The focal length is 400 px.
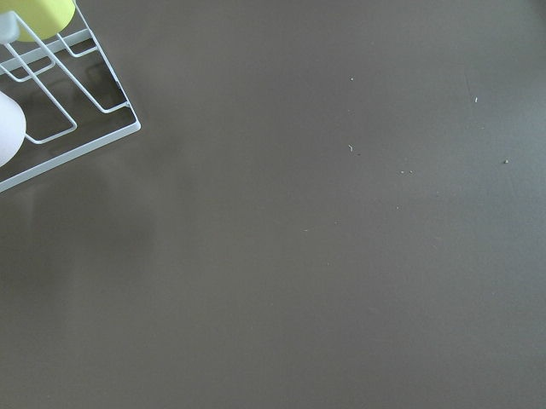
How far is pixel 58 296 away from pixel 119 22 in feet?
1.013

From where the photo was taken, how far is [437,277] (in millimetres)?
398

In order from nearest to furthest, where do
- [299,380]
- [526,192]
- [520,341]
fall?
1. [299,380]
2. [520,341]
3. [526,192]

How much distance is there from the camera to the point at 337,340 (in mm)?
374

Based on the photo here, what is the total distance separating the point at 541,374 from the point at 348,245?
0.724 feet

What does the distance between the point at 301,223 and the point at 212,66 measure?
0.205m

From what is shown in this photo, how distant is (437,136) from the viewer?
0.443 metres

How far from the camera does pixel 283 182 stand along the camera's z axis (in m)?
0.415

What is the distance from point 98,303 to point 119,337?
3.8 cm

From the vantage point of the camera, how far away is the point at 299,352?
36.9cm

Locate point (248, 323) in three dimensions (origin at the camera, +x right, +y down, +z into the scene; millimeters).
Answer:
(-23, 110, 373)

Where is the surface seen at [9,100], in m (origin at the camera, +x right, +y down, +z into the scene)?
(-0.211, -0.086, 0.316)

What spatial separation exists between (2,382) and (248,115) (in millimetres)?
341

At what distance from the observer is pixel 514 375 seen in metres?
0.377

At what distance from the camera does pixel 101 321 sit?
364 mm

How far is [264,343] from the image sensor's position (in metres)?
0.369

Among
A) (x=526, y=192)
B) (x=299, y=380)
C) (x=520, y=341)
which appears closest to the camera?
(x=299, y=380)

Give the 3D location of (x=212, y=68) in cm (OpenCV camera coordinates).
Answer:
(-6.8, -15.6, 44.6)

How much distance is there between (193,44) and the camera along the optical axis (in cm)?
45.3

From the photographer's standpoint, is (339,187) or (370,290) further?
(339,187)

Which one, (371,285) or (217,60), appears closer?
(371,285)

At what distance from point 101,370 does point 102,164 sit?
19.8 cm
